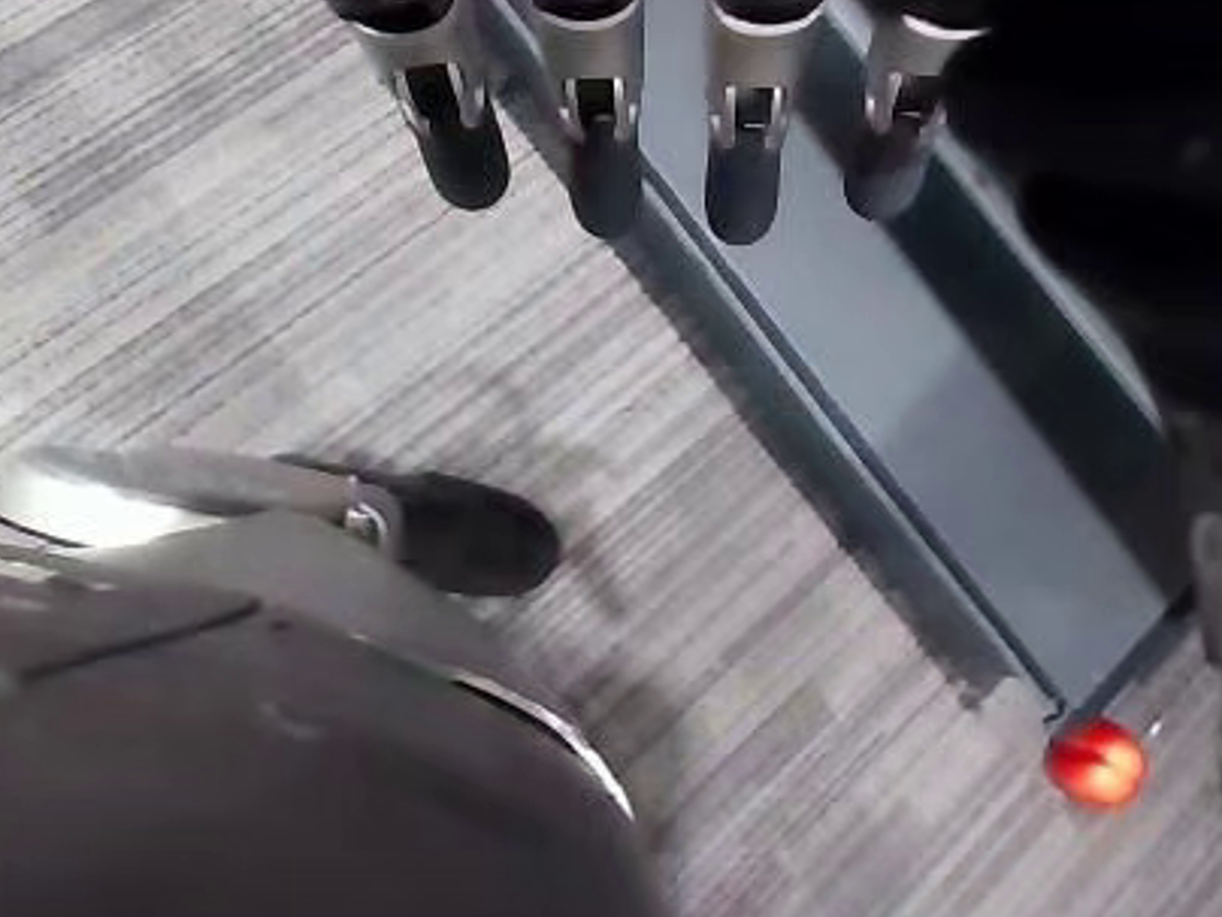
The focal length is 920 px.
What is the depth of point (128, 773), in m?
0.11
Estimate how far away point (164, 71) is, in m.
0.53
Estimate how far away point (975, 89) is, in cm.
6.7
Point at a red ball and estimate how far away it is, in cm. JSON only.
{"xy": [1096, 764], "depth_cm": 59.1}
